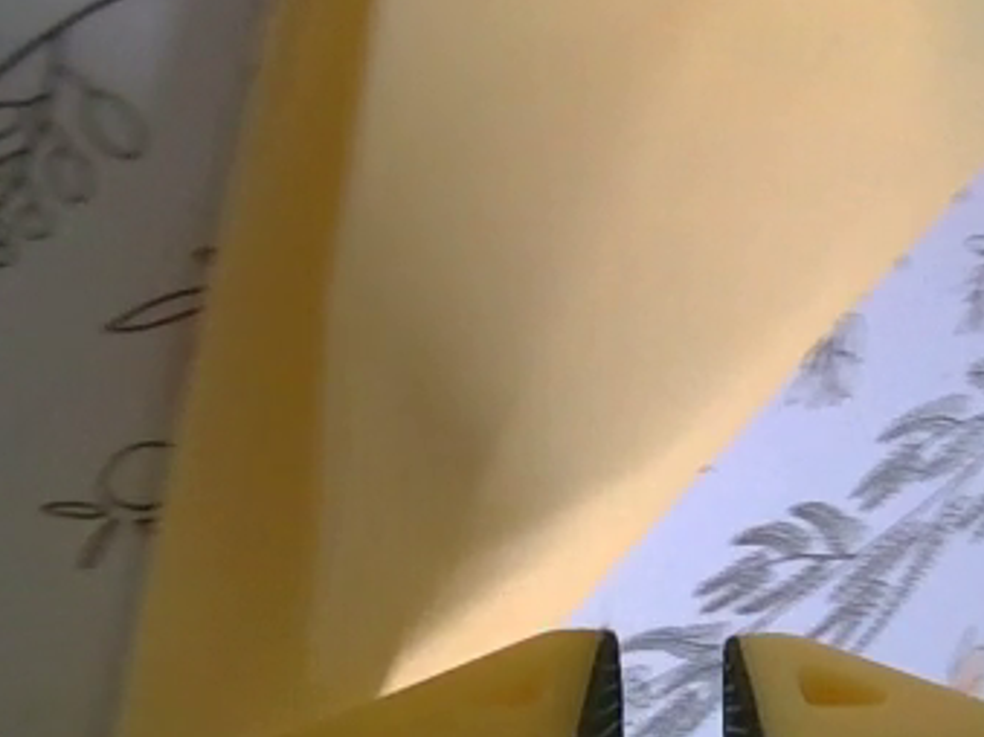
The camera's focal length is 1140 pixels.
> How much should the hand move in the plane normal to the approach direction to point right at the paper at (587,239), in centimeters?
0.8 left, 3.0 up
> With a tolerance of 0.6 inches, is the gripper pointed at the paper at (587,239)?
nope
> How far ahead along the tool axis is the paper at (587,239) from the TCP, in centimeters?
2.2
